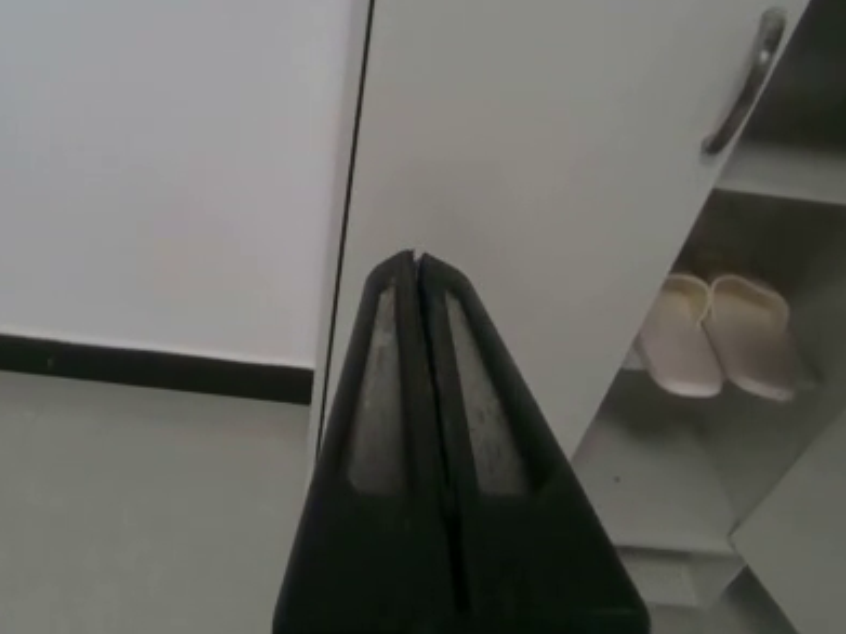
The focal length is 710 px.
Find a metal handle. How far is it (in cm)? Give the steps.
Position in the image: (767, 42)
Edges: (714, 154), (781, 9)
Span in the image = sqrt((781 - 714)^2 + (154 - 9)^2) = 160 px
Real span: about 8.7 cm
Distance = focal length * real span / span in the image = 710 * 8.7 / 160 = 38.6 cm
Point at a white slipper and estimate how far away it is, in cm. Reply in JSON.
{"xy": [747, 310], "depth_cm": 72.1}
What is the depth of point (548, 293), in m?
0.522
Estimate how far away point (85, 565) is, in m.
0.824
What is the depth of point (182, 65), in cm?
70.3
